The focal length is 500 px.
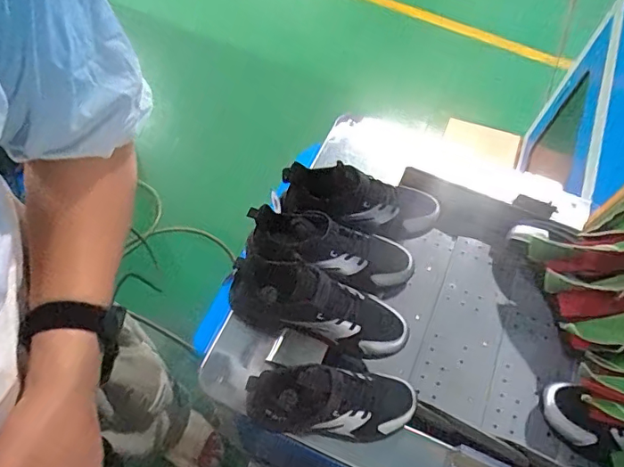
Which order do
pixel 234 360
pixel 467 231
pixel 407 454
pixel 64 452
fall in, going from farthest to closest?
pixel 467 231 > pixel 234 360 > pixel 407 454 > pixel 64 452

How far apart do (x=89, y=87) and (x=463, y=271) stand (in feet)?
2.461

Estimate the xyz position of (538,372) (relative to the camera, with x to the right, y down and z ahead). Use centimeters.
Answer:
(37.5, 23.1, 82.8)

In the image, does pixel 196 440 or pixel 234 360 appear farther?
pixel 196 440

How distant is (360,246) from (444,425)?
0.970ft

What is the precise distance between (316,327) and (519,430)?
0.362 meters

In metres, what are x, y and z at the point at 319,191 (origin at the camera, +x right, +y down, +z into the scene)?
(0.012, -0.067, 0.791)

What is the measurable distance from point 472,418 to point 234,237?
5.313 ft

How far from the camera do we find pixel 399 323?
76.2 cm

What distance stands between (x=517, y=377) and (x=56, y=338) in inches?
28.02

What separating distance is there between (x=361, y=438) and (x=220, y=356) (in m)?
0.252

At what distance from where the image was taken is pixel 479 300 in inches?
35.61

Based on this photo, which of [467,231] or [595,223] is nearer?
[595,223]

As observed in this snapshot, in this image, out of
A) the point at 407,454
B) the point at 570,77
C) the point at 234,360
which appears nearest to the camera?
the point at 407,454

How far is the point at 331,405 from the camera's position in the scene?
25.37 inches

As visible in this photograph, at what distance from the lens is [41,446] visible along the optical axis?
13.11 inches

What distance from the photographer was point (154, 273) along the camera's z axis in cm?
159.0

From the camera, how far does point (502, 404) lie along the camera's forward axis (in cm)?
79.4

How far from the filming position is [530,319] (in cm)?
86.6

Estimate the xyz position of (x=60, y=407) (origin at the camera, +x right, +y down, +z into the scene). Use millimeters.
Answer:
(-174, 120, 345)

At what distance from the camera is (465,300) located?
905 millimetres

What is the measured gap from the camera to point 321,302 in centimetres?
72.6
